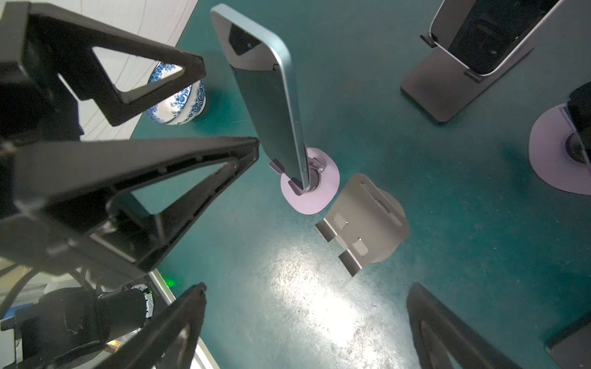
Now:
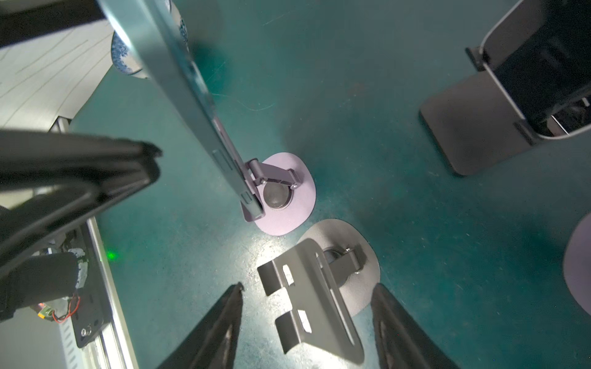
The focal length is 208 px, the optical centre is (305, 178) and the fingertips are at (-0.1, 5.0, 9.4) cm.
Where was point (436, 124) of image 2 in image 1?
[415, 93]
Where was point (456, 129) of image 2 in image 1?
[430, 92]
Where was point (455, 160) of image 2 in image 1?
[436, 113]
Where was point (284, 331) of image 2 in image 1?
[347, 261]
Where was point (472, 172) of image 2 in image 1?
[451, 117]
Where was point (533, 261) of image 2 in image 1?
[510, 166]
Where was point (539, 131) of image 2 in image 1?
[480, 72]
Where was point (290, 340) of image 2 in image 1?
[353, 265]
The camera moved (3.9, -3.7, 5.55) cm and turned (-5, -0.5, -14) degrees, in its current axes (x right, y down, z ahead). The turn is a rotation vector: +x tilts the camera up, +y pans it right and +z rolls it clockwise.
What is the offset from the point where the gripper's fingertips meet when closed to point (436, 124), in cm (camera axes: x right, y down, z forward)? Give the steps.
Match in image 1: (415, 93)
Lens distortion: small, but non-square pixels can throw off triangulation
Depth by eye ≈ 18.4 cm
Right of the camera ≈ 11.6 cm
Down from the camera ≈ -4.5 cm
Offset = (right, down, depth) - fingertips = (11.6, -4.5, 18.4) - (-0.1, 5.0, 9.4) = (11.7, -9.5, 9.0) cm
Between the fingers? no
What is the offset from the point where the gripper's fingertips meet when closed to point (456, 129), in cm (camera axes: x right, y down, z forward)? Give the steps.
Match in image 1: (430, 92)
Lens distortion: small, but non-square pixels can throw off triangulation
Depth by eye ≈ 17.7 cm
Right of the camera ≈ 12.9 cm
Down from the camera ≈ -3.9 cm
Offset = (right, down, depth) - fingertips = (12.9, -3.9, 17.7) - (-0.1, 5.0, 9.4) = (13.0, -8.9, 8.3) cm
Between the fingers? no
